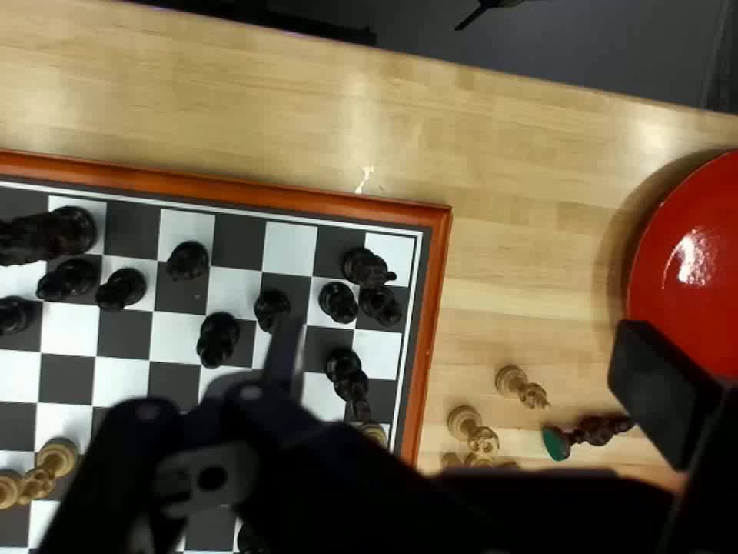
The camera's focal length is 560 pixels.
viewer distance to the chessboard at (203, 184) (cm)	42.8
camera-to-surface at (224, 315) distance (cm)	43.8
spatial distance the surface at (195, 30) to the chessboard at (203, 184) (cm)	11.2
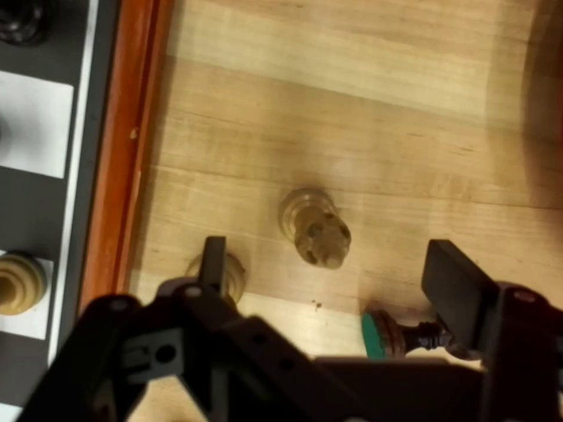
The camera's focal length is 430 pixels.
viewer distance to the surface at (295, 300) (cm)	22.0
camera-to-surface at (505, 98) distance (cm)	20.5
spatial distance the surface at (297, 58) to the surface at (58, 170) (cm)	11.8
